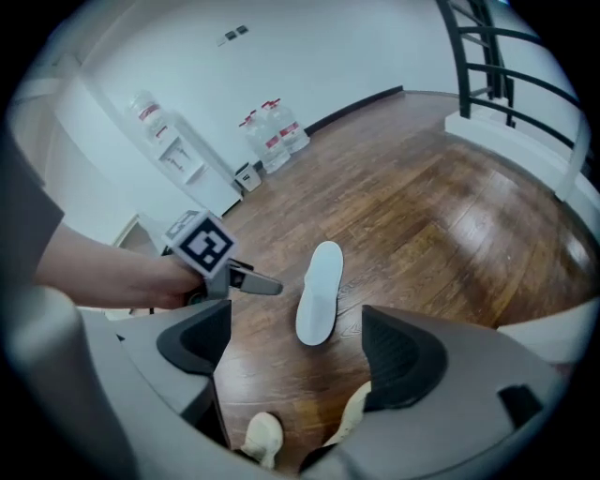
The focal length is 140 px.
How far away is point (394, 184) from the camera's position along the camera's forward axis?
0.506 m

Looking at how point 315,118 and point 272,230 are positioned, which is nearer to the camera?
point 272,230

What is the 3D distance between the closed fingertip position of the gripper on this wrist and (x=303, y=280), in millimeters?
388

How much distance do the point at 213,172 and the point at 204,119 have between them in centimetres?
69.1

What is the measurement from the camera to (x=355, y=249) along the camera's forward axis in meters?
0.444

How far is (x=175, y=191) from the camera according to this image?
3.783ft

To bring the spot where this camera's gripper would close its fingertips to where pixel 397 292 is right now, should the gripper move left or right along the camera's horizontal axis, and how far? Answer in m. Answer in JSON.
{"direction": "right", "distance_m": 0.262}

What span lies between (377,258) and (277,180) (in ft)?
3.264

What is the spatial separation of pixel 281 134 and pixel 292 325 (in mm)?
1531

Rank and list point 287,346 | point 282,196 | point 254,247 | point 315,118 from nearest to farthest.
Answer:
1. point 287,346
2. point 254,247
3. point 282,196
4. point 315,118

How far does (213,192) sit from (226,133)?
706mm

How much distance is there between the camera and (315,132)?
4.933ft

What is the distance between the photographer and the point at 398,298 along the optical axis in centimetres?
29.9

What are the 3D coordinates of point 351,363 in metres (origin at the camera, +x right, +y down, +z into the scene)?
(0.129, 0.310, 0.267)

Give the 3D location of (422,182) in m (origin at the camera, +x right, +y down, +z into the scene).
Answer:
(0.493, -0.218, 0.436)

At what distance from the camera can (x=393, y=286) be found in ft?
1.062

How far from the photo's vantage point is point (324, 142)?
3.731 ft

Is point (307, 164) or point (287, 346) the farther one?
point (307, 164)

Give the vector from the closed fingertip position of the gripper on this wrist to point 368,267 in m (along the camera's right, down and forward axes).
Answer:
(0.215, 0.038, 0.283)

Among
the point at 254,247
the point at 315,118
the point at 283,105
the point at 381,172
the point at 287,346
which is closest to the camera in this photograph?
the point at 287,346

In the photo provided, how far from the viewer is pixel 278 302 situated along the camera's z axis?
478 millimetres

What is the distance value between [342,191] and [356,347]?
61.0 cm

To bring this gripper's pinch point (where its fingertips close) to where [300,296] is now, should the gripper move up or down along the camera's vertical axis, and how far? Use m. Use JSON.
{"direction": "down", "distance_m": 0.146}

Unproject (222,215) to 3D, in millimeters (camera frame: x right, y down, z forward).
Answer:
(-781, -226, 1347)

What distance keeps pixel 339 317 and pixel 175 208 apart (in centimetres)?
180.0

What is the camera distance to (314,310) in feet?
1.274
